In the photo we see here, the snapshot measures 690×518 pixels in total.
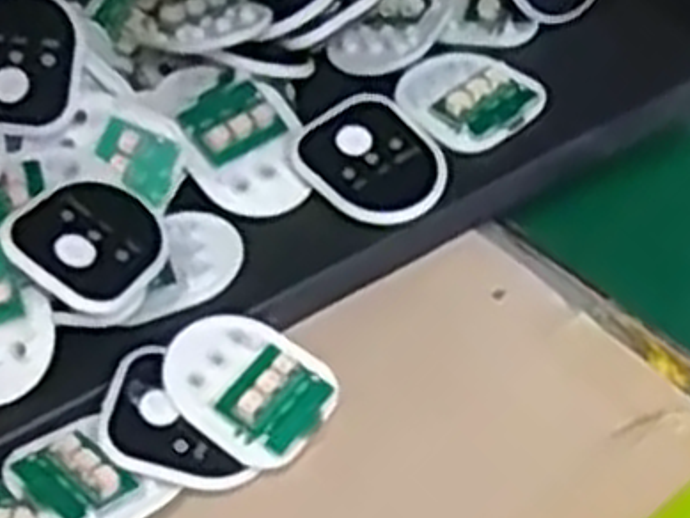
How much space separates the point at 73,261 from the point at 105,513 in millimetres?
88

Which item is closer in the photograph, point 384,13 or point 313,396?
point 313,396

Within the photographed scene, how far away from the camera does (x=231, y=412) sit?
1.477 ft

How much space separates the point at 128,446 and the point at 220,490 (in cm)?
3.4

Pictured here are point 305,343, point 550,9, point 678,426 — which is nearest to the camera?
point 678,426

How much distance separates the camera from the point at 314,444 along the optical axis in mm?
456

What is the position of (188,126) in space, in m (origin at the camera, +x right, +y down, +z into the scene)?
(-0.061, -0.052, 0.524)

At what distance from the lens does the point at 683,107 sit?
54.8cm

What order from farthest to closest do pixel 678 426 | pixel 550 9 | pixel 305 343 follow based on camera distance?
pixel 550 9 > pixel 305 343 > pixel 678 426

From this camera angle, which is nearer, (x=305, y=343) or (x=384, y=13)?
(x=305, y=343)

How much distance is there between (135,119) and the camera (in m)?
0.521

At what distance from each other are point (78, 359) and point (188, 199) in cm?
8.6

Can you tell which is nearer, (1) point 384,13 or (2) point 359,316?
(2) point 359,316

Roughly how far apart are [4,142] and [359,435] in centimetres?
16.9

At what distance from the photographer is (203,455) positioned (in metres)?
0.447

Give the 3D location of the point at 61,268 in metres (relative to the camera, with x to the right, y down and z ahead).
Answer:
(-0.097, 0.003, 0.457)

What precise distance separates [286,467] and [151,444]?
0.046 m

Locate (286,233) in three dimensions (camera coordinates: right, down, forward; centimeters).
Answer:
(-2.3, -1.0, 51.8)

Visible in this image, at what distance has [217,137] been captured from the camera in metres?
0.518

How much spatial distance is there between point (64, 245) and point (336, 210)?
4.31 inches

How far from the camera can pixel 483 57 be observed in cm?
56.7

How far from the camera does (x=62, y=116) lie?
1.656 ft

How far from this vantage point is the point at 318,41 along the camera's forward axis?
22.77 inches
